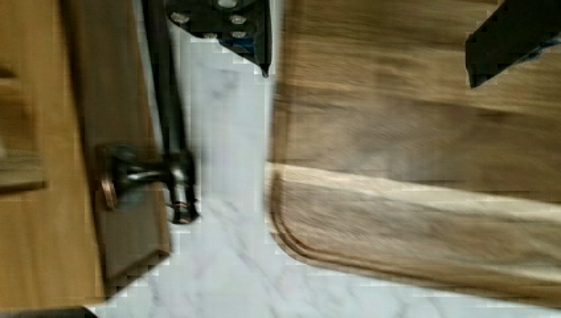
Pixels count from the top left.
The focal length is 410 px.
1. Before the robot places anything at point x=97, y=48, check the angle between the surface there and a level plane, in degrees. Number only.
88
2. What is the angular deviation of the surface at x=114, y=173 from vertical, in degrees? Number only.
36
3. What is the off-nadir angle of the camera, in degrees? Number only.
8
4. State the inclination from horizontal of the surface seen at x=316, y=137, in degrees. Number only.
1
